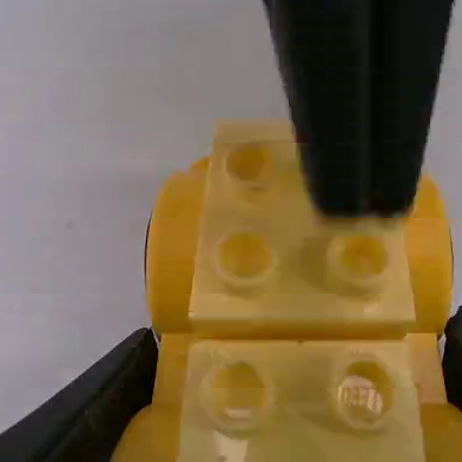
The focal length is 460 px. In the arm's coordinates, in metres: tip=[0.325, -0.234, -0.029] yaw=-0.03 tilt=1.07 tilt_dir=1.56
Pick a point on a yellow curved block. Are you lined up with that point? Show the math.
Yellow curved block: at (451, 440)
Spot straight below the gripper: (301, 351)
Offset right in the image ≈ 0.023 m
Offset up in the image ≈ -0.019 m
Image right, in the arm's axes = (cos(yaw), sin(yaw)) = (cos(-0.03), sin(-0.03)) = (1.000, -0.030)
Image up, in the arm's axes = (-sin(yaw), cos(yaw)) = (0.030, 1.000)
Move = offset right × image right + offset up × image up = 0.023 × (1.000, -0.030) + (-0.019) × (0.030, 1.000) = (0.022, -0.020) m
New position = tip + move = (0.325, -0.234) + (0.022, -0.020) = (0.347, -0.254) m
Distance to move = √(0.022² + (-0.020)²) = 0.030 m
Lined up (within 0.02 m)? 0.030 ≥ 0.02, so no
